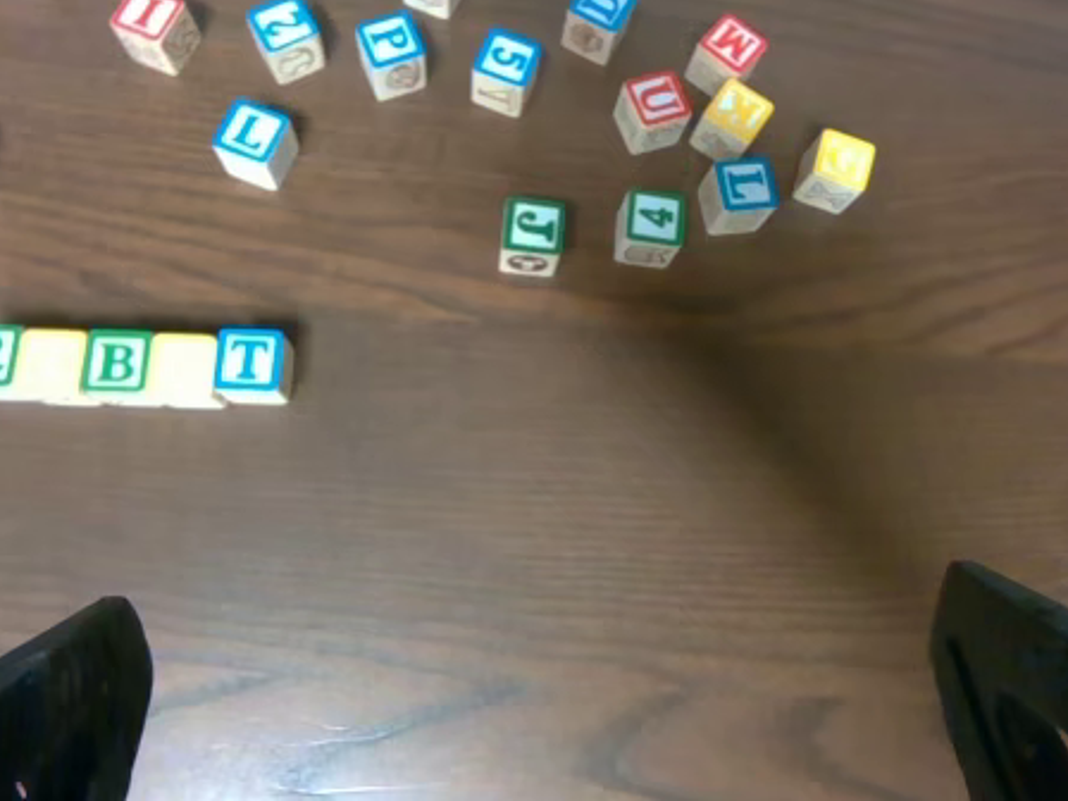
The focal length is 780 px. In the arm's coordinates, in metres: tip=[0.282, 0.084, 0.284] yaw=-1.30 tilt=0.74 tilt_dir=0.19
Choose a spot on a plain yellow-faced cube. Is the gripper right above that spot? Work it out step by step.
Plain yellow-faced cube: pixel (48, 365)
Where the gripper would land: (474, 623)
Gap right in the picture ≈ -0.202 m
Gap up in the picture ≈ 0.111 m
Picture right, in the arm's axes = (cos(yaw), sin(yaw)) = (cos(-1.30), sin(-1.30)) = (0.267, -0.964)
Picture up, in the arm's axes = (-sin(yaw), cos(yaw)) = (0.964, 0.267)
Move = gap right × picture right + gap up × picture up = -0.202 × (0.267, -0.964) + 0.111 × (0.964, 0.267) = (0.053, 0.224) m
New position = tip + move = (0.282, 0.084) + (0.053, 0.224) = (0.335, 0.308) m
Distance to move = √(0.053² + 0.224²) = 0.230 m
Lined up (within 0.02 m)? 0.230 ≥ 0.02, so no
